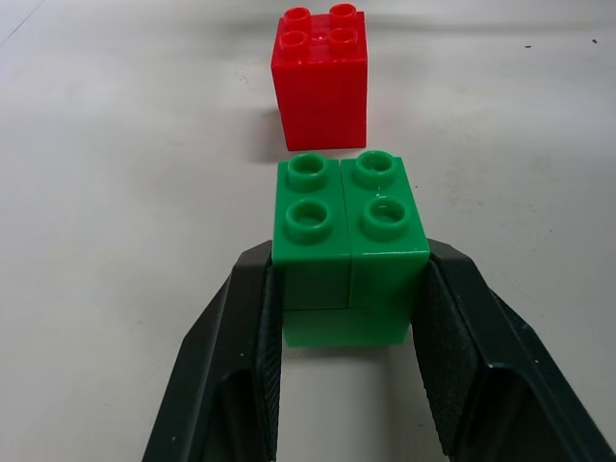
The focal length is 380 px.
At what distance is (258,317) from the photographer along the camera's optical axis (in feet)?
0.211

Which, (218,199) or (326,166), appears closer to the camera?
(326,166)

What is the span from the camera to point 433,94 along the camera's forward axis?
0.492 feet

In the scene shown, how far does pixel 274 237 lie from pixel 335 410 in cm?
4.1

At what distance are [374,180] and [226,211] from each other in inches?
2.26

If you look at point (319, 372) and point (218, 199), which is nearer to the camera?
point (319, 372)

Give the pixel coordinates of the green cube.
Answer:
(344, 242)

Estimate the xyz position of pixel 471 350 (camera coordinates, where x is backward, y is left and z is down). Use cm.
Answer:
(-5.9, -2.5, 1.9)

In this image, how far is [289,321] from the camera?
91 mm

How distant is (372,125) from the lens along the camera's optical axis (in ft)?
0.471

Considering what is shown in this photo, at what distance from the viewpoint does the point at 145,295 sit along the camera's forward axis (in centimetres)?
10.6

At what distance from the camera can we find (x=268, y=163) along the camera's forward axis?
138mm

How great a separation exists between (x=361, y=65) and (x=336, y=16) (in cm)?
2.4

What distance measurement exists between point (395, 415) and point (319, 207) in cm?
4.7

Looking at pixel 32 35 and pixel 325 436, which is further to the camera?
pixel 32 35

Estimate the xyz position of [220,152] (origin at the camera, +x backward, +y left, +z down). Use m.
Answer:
(-0.143, 0.033, -0.030)

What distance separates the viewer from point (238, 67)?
6.83 inches

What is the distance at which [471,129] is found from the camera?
5.41 inches
